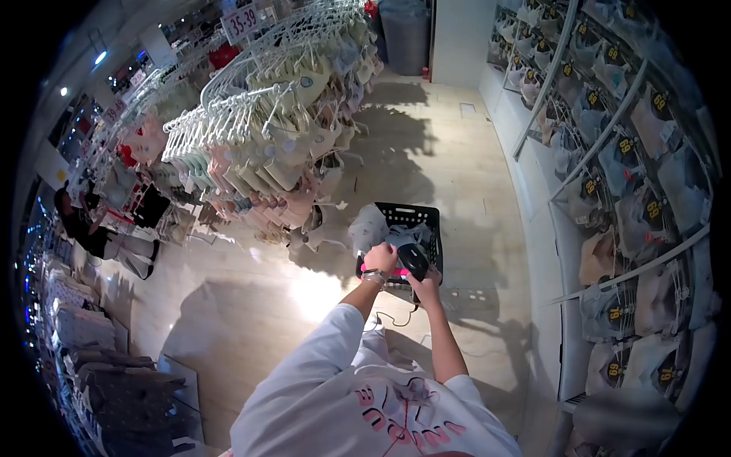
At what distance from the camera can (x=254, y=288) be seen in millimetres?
1569

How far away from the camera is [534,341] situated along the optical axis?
1161 mm

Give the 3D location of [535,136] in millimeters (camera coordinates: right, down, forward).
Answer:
(1272, -773, 1345)

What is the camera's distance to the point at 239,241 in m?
1.646

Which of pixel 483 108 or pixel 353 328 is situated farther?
pixel 483 108

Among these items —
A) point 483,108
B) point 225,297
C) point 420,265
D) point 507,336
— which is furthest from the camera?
point 483,108

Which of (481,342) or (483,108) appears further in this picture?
(483,108)

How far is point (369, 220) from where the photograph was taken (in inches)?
44.81

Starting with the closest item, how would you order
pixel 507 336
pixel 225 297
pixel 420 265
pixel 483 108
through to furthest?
pixel 420 265 < pixel 507 336 < pixel 225 297 < pixel 483 108

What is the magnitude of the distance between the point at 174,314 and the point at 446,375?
7.307 ft

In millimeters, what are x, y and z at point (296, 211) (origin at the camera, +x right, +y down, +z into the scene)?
(-317, -105, 971)

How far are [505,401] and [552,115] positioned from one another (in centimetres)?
196.1

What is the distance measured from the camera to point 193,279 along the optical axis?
5.213 feet

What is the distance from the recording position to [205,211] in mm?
1823

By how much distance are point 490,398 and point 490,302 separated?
698mm

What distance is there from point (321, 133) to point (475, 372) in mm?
1703

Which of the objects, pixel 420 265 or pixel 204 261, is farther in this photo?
pixel 204 261

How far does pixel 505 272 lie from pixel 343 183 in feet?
4.573

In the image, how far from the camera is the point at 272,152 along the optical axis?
629 mm

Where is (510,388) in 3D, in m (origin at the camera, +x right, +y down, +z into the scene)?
(0.950, 1.026, 1.124)

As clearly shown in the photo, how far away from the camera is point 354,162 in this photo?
6.186 feet

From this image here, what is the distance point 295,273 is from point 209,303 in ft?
2.769

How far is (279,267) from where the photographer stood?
1608 millimetres
